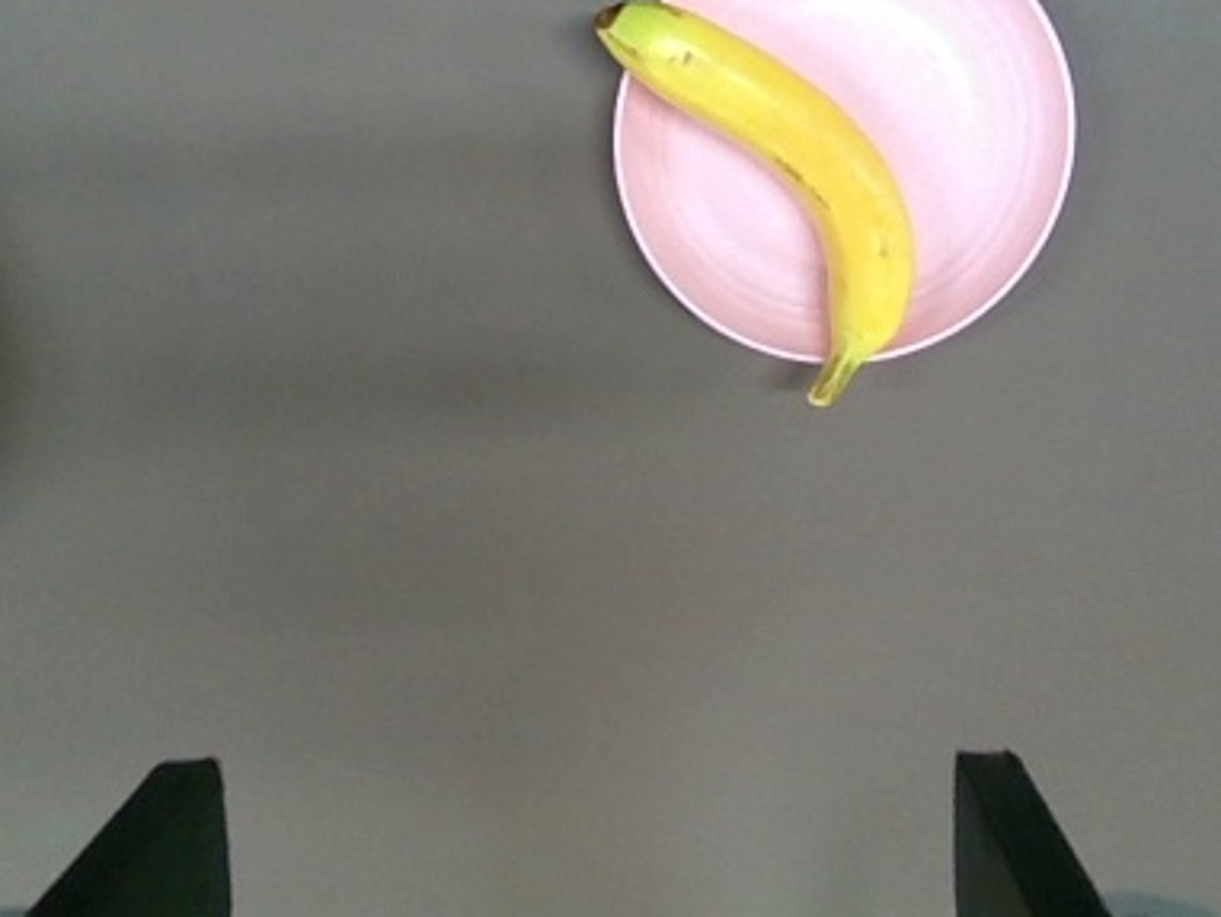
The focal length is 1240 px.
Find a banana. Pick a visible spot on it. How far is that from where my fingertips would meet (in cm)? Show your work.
Where the fingertips would meet: at (591, 777), depth ≈ 16.4 cm
Banana: at (787, 167), depth ≈ 51.7 cm
Ahead = object depth − fingertip depth = 51.7 − 16.4 = 35.3 cm
Right of the fingertips ≈ 5.9 cm
Down from the fingertips ≈ -12.6 cm
Straight-line distance = √(ahead² + right² + down²) = √(35.3² + 5.9² + (-12.6)²) = 37.9 cm
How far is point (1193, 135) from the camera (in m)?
0.550
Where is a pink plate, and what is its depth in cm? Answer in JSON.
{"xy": [970, 84], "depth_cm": 53.9}
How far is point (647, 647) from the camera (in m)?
0.625
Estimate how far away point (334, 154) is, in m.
0.563
